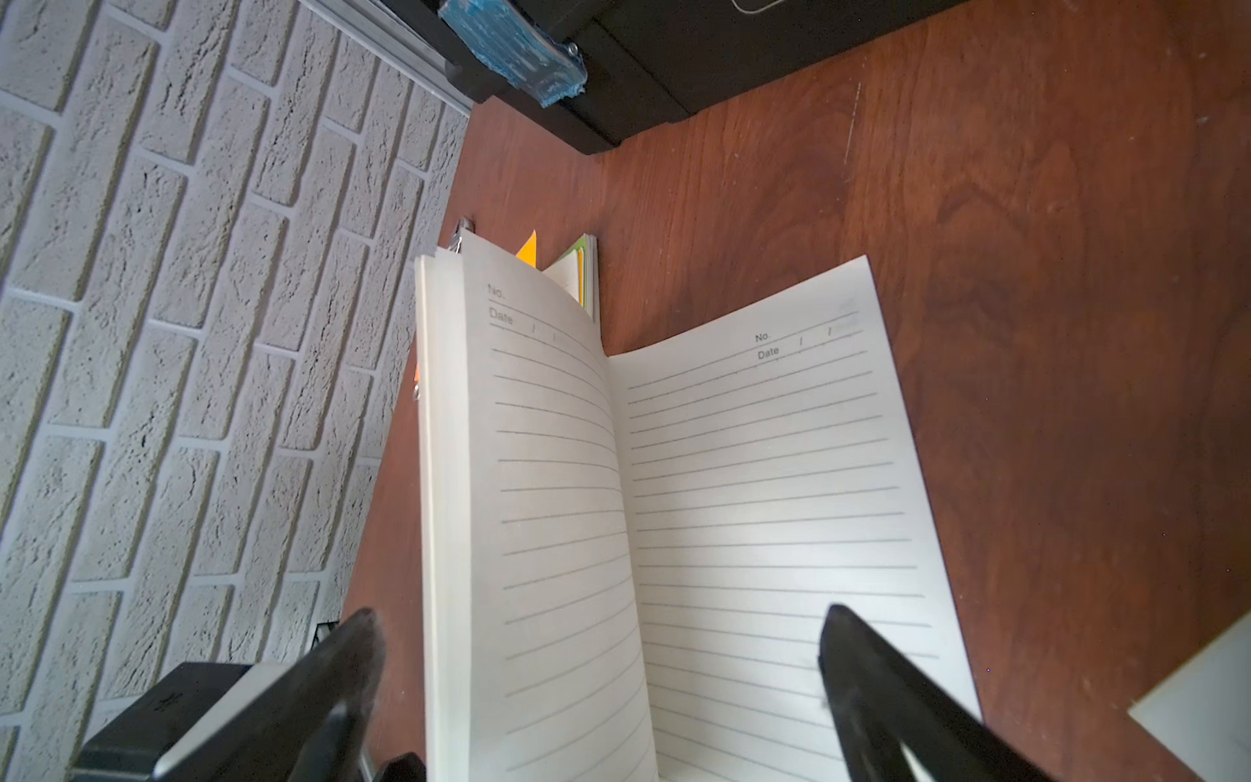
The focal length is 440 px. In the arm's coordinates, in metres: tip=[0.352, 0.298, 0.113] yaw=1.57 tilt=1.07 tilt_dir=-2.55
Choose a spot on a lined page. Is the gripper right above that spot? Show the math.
Lined page: pixel (779, 517)
Where the gripper would land: (808, 604)
Offset right in the picture ≈ -0.007 m
Offset up in the picture ≈ 0.029 m
Picture right, in the arm's axes = (cos(yaw), sin(yaw)) = (cos(1.57), sin(1.57)) = (0.001, 1.000)
Picture up, in the arm's axes = (-sin(yaw), cos(yaw)) = (-1.000, 0.001)
Move = offset right × picture right + offset up × picture up = -0.007 × (0.001, 1.000) + 0.029 × (-1.000, 0.001) = (-0.029, -0.007) m
New position = tip + move = (0.352, 0.298) + (-0.029, -0.007) = (0.323, 0.291) m
Length of the move = √((-0.029)² + (-0.007)²) = 0.030 m
Lined up (within 0.02 m)? 0.030 ≥ 0.02, so no
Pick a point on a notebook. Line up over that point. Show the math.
Notebook: pixel (666, 495)
Where the gripper would land: (808, 604)
Offset right in the picture ≈ -0.064 m
Offset up in the picture ≈ 0.042 m
Picture right, in the arm's axes = (cos(yaw), sin(yaw)) = (cos(1.57), sin(1.57)) = (0.001, 1.000)
Picture up, in the arm's axes = (-sin(yaw), cos(yaw)) = (-1.000, 0.001)
Move = offset right × picture right + offset up × picture up = -0.064 × (0.001, 1.000) + 0.042 × (-1.000, 0.001) = (-0.042, -0.064) m
New position = tip + move = (0.352, 0.298) + (-0.042, -0.064) = (0.310, 0.234) m
Length of the move = √((-0.042)² + (-0.064)²) = 0.077 m
Lined up already (within 0.02 m)? 0.077 ≥ 0.02, so no
